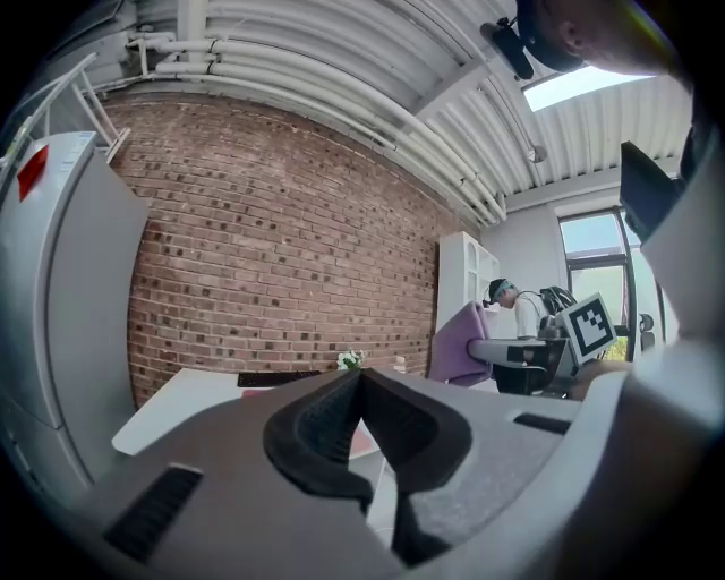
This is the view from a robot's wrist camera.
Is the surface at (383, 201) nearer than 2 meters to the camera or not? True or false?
True.
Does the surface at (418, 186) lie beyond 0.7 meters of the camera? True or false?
True.
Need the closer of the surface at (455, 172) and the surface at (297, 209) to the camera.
The surface at (297, 209).
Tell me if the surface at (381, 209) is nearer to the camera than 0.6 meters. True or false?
False.
